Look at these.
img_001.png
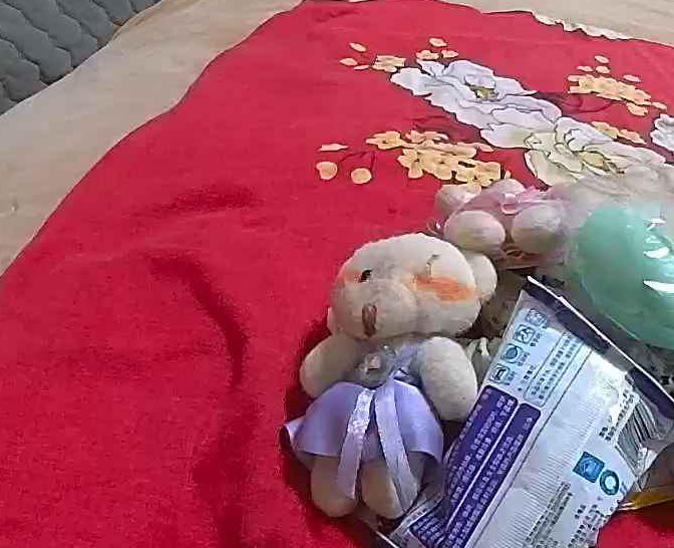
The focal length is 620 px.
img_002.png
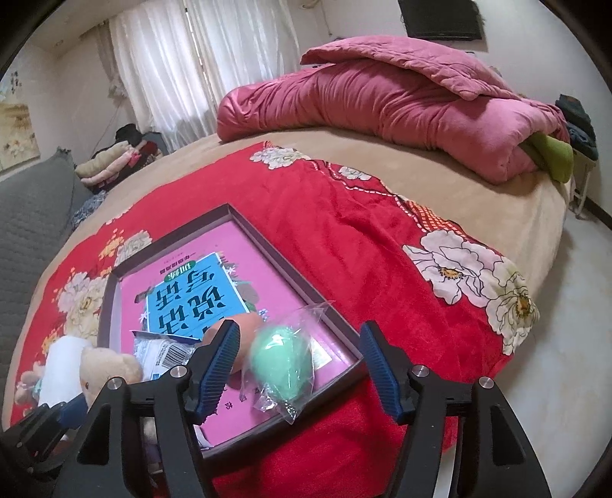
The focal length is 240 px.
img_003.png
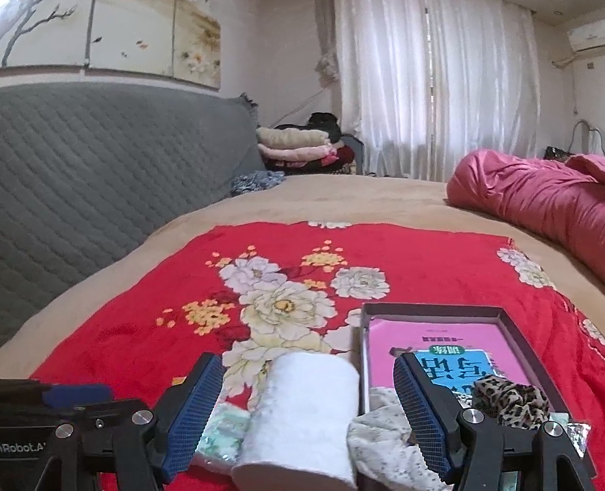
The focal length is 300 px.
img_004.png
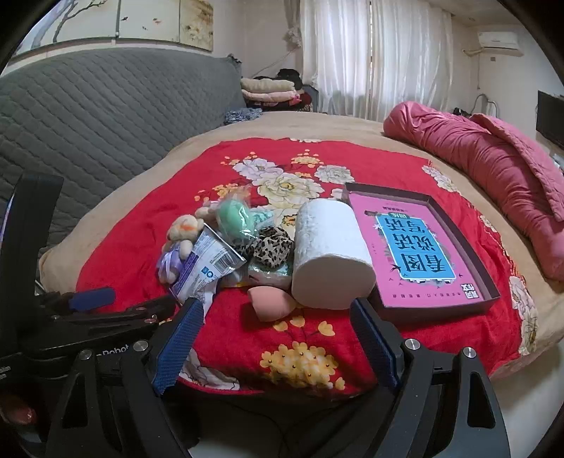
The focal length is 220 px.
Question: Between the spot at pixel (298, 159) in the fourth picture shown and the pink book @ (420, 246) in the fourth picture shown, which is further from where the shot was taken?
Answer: spot at pixel (298, 159) in the fourth picture shown

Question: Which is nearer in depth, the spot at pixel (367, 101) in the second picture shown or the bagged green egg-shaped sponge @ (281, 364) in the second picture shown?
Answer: bagged green egg-shaped sponge @ (281, 364) in the second picture shown

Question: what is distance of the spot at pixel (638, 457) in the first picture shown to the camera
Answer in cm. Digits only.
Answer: 17.4

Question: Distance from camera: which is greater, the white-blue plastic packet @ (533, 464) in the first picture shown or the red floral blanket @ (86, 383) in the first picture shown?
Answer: red floral blanket

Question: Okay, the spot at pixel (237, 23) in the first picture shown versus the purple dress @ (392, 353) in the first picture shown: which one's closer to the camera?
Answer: purple dress @ (392, 353) in the first picture shown

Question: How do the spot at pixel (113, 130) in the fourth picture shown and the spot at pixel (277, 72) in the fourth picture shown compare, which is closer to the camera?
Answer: spot at pixel (113, 130) in the fourth picture shown

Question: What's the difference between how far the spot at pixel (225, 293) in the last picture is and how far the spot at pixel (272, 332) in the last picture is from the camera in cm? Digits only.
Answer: 3.8

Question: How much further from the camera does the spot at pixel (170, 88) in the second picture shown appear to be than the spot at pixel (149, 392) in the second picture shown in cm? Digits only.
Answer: 171.2

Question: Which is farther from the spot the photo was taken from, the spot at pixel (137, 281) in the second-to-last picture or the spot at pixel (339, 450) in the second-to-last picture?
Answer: spot at pixel (137, 281) in the second-to-last picture

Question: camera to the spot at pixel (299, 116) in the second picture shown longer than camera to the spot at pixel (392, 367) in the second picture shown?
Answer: Yes

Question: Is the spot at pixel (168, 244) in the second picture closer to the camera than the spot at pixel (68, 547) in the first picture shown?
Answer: No

